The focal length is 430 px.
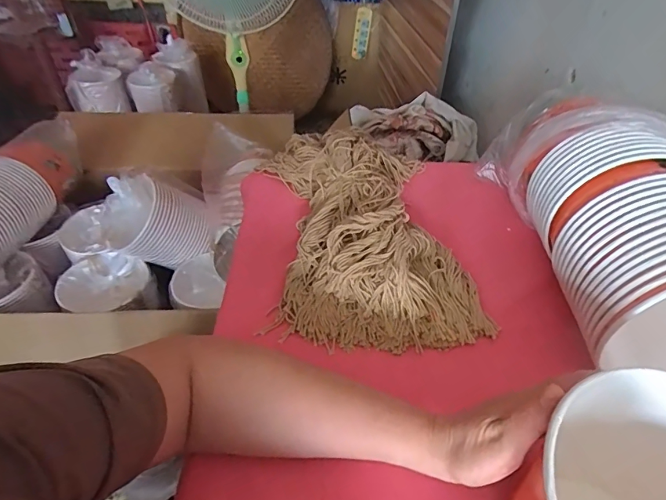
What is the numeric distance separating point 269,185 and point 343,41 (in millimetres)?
1768

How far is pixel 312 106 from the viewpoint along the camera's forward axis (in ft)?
7.754

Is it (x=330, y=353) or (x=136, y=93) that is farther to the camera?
(x=136, y=93)

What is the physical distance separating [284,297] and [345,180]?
16.9cm

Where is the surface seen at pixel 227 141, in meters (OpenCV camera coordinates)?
(-0.272, -0.283, 1.131)

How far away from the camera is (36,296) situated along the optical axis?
883 millimetres

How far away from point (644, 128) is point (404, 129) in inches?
28.77

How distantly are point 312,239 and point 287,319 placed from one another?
0.308 feet

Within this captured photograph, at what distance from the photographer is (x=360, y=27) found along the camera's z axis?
6.752 feet

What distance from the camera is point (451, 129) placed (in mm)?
1077

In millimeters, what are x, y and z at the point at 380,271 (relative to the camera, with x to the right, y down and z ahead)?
(49, 21, 431)

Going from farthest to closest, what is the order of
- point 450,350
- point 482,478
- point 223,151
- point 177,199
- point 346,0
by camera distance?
1. point 346,0
2. point 223,151
3. point 177,199
4. point 450,350
5. point 482,478

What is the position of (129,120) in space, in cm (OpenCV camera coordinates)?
(-55.5, -35.5, 120.7)

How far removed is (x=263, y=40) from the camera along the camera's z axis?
212.2cm

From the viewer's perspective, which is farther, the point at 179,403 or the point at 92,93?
the point at 92,93

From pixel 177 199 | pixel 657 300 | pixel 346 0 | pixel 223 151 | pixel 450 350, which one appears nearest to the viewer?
pixel 657 300

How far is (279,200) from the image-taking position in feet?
1.896

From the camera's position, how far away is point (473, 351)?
1.344 feet

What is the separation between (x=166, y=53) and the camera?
1766 millimetres

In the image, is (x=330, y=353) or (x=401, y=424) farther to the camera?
(x=330, y=353)

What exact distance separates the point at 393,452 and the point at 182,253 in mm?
739

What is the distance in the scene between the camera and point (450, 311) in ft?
1.394

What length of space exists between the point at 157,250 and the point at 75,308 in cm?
18.3
